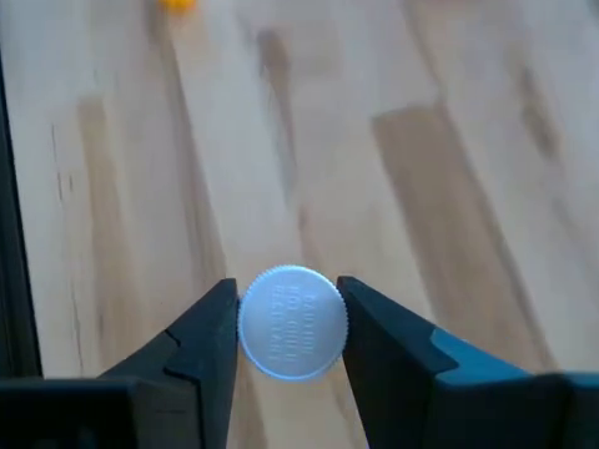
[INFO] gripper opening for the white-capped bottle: 1 in
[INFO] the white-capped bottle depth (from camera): 4 in
